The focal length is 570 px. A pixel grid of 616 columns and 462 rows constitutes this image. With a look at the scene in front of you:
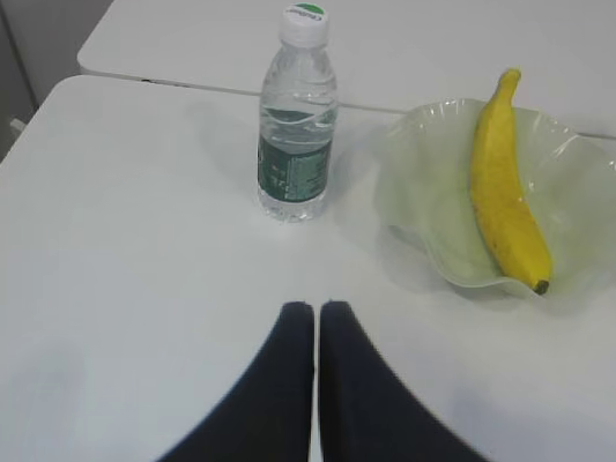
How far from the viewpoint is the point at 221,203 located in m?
0.48

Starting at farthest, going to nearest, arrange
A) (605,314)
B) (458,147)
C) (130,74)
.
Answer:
(130,74) → (458,147) → (605,314)

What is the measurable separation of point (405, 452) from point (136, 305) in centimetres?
36.8

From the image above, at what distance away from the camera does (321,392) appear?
107 millimetres

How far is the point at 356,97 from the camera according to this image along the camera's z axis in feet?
1.96

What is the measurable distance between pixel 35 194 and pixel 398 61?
1.347 ft

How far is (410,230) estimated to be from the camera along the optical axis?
0.42m

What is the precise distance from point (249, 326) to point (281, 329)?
0.31 meters

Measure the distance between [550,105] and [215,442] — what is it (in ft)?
2.07

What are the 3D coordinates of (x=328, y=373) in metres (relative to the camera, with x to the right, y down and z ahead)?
(0.003, 0.023, 0.095)

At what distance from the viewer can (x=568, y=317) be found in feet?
1.43

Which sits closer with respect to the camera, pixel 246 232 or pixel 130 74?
pixel 246 232

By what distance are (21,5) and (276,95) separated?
1.09 m

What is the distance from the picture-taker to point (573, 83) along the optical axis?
2.131 ft

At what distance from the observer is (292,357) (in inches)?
3.71

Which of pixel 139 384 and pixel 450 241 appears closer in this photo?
pixel 139 384

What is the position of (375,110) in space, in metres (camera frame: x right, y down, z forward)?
(0.070, -0.126, 0.587)

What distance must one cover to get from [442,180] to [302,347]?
43.7 cm

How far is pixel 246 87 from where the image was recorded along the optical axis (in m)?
0.59

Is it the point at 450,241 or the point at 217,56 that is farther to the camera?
the point at 217,56

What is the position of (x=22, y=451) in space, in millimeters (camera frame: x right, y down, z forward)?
(-167, 128, 343)

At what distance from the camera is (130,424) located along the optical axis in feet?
1.17

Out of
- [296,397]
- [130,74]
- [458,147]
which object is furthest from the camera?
[130,74]
